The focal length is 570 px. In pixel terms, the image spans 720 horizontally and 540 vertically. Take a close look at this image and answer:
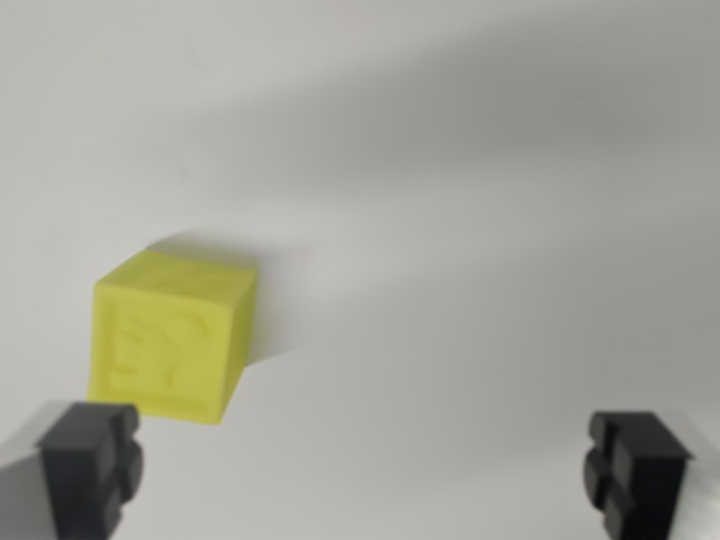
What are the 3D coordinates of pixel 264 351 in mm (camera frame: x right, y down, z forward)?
(-52, 40, 284)

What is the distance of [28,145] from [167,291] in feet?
0.325

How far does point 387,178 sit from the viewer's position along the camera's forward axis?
0.859 ft

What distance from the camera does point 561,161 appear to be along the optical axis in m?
0.260

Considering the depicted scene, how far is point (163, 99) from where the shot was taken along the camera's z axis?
9.94 inches

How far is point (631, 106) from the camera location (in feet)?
0.835

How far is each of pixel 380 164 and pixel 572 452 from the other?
0.179 m

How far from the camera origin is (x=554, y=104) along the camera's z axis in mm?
254

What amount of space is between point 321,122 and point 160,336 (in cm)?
11.5

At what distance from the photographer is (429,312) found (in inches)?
10.98

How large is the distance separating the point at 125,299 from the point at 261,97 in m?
0.104

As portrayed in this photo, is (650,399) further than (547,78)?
Yes

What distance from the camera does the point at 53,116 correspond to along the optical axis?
25.4 cm

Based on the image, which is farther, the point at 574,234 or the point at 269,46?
the point at 574,234

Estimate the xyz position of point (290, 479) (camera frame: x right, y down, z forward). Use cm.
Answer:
(-4.1, 11.0, 30.3)

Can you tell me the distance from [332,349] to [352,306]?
2.5 cm

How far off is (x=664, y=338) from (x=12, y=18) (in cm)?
33.1

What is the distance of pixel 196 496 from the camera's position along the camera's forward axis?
1.001ft

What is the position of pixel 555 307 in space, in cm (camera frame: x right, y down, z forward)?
(9.1, 1.8, 27.8)

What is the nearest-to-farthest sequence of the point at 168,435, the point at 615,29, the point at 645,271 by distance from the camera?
the point at 615,29 < the point at 645,271 < the point at 168,435

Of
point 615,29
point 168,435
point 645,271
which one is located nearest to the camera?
point 615,29

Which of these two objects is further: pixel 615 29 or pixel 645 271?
pixel 645 271

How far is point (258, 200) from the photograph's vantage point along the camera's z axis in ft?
0.867
